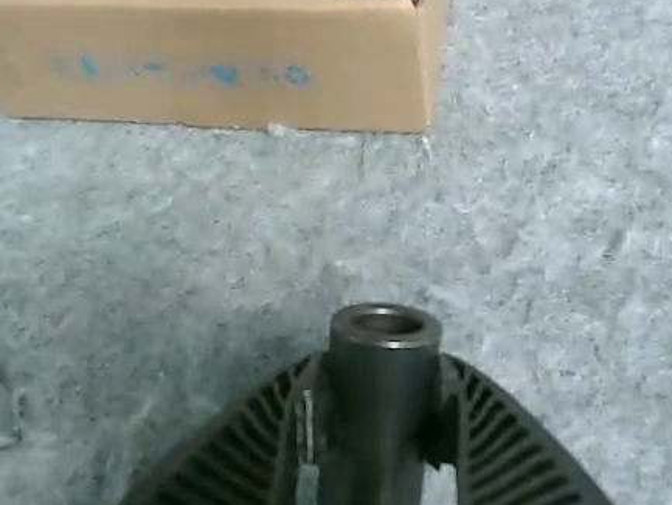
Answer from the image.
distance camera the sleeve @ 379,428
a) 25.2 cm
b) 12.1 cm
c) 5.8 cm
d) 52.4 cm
b
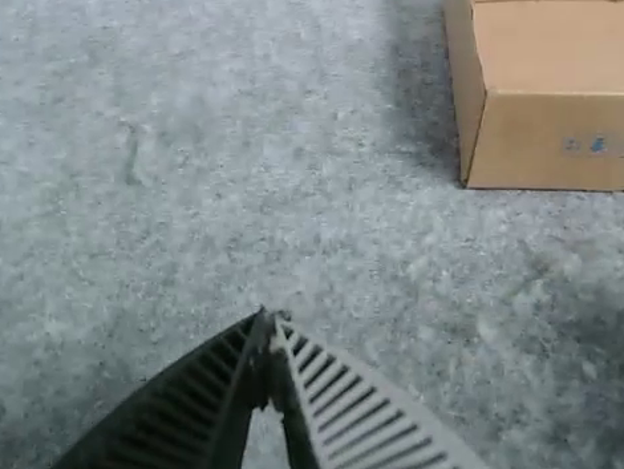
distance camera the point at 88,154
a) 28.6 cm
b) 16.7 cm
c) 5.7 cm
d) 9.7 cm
a
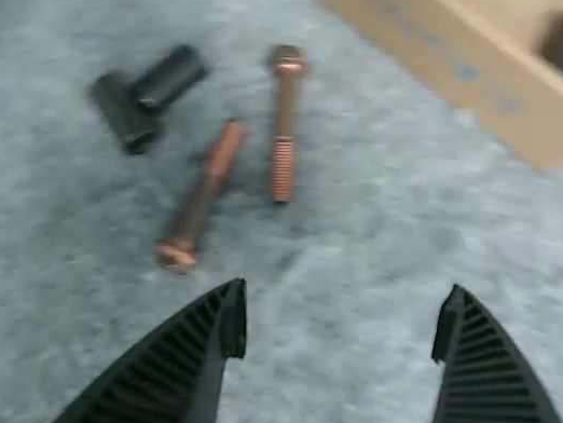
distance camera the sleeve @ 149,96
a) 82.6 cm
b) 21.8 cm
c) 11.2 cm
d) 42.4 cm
b
